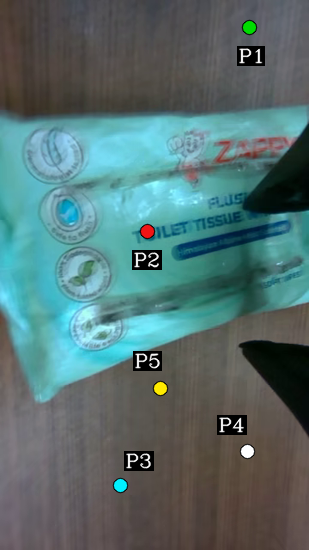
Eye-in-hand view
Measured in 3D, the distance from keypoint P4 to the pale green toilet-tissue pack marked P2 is 12.9 centimetres.
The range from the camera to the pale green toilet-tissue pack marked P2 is 8.2 centimetres.
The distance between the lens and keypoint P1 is 10.9 centimetres.
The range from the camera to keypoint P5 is 12.1 centimetres.
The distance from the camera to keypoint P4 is 14.1 centimetres.
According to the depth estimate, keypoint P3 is 12.3 centimetres from the camera.
